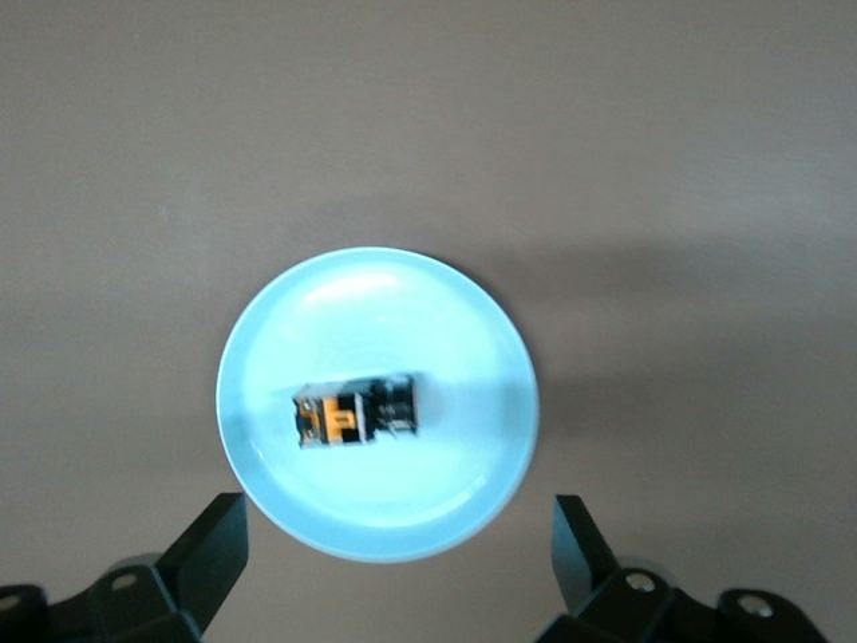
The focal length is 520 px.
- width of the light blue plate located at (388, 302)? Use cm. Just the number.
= 18.7
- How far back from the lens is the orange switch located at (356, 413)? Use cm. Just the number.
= 28.1
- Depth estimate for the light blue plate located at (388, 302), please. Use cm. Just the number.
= 30.0
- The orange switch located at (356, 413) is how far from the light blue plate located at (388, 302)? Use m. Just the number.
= 0.066
